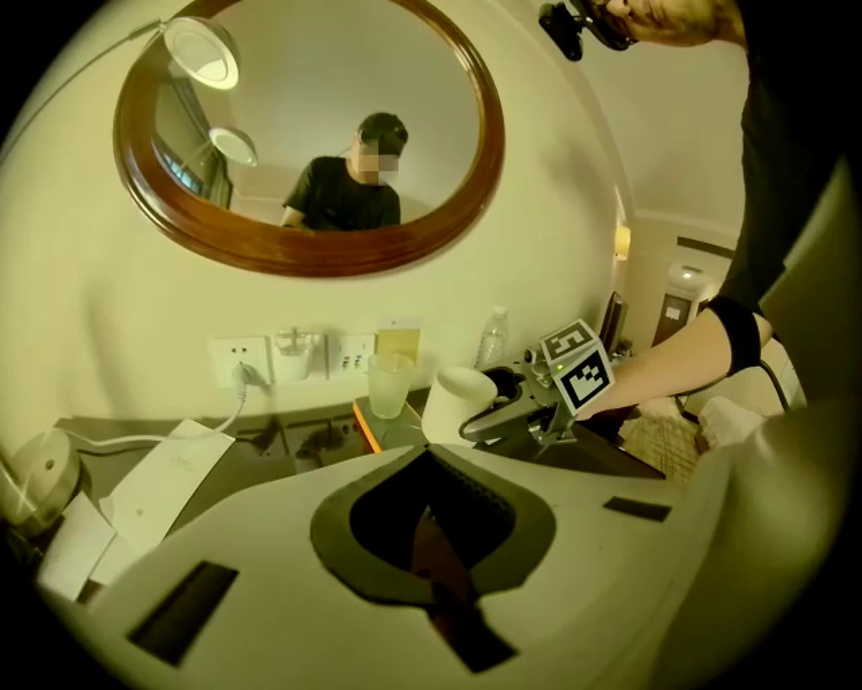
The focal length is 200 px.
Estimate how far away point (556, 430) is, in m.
0.218
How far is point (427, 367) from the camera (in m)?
0.499
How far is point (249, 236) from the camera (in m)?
0.209
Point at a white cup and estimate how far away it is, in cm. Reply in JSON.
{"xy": [477, 391], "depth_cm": 26.3}
